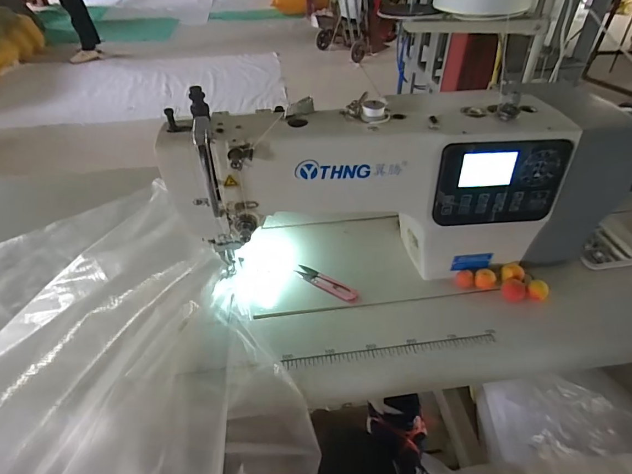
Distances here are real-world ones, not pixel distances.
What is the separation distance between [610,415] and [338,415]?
1.956ft

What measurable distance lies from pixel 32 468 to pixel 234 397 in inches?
7.24

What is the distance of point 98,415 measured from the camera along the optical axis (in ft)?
1.267

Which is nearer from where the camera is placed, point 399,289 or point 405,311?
point 405,311

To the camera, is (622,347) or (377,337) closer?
(377,337)

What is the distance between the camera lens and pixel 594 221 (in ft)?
1.691

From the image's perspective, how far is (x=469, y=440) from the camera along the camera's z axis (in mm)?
960

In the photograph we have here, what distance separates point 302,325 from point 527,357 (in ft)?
1.002

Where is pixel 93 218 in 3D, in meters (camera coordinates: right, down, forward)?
(-0.367, -0.031, 0.647)

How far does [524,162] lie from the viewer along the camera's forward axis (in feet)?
1.380

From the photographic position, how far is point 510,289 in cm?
50.3

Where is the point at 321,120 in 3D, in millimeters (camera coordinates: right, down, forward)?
(7, -130, 430)

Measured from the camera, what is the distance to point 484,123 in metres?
0.412

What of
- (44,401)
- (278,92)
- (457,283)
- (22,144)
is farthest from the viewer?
(278,92)

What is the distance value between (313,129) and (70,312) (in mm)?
328

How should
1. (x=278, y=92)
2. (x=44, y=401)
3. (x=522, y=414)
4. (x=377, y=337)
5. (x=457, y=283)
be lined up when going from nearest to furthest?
(x=44, y=401), (x=377, y=337), (x=457, y=283), (x=522, y=414), (x=278, y=92)

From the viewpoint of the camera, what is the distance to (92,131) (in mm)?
2096

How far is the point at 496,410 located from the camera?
985 millimetres

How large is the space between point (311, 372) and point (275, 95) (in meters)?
2.475

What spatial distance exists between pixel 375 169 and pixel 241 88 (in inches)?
100.06

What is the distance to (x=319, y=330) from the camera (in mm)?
485

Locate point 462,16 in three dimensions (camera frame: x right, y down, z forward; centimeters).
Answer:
(25.8, -38.8, 67.1)

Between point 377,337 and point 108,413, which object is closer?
point 108,413
